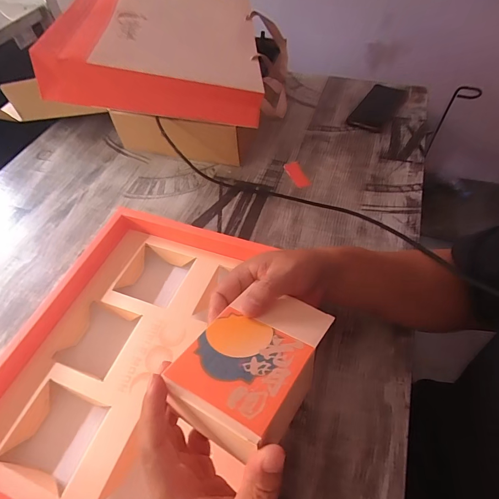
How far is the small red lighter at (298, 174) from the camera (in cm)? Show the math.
Edge pixels: (288, 162), (304, 187)
Physical span ≈ 5.6 cm
Apparent span = √((304 − 288)² + (187 − 162)²) = 30 px
Focal length ≈ 340 px
Distance = focal length × physical span / apparent span = 340 × 5.6 / 30 = 63.5 cm
